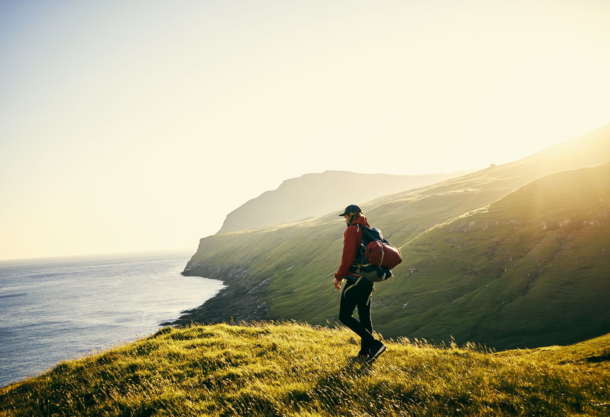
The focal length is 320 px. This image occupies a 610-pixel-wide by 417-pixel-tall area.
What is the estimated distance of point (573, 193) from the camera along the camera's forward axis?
167 ft

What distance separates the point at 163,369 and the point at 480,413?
8.53 metres

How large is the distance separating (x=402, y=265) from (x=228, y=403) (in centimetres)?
5625

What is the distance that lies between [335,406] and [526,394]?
3.65 meters

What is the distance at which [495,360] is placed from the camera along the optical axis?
870 centimetres

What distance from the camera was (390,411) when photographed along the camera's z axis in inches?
221

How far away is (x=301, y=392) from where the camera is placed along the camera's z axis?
706 cm

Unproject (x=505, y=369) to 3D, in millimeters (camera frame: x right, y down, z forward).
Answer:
(4765, 3835, 7496)

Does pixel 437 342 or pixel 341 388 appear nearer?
pixel 341 388

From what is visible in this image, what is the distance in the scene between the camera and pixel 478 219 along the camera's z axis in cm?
5888

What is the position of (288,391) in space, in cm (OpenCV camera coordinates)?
(-38, 413, 711)

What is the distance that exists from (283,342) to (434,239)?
185ft

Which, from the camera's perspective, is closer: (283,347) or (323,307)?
(283,347)

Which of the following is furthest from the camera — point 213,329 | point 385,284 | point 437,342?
point 385,284

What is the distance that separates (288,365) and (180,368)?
345cm

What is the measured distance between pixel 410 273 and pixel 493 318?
17988 millimetres

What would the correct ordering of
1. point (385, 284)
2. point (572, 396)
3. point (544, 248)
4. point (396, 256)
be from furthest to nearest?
point (385, 284)
point (544, 248)
point (396, 256)
point (572, 396)

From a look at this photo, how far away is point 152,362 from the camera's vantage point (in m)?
10.2

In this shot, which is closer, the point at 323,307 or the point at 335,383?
the point at 335,383

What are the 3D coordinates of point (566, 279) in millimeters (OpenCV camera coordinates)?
(32638, 8898, 39312)

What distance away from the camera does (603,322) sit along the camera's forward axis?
102 ft

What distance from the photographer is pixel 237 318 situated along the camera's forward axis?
73688 millimetres

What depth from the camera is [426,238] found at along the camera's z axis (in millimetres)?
63156
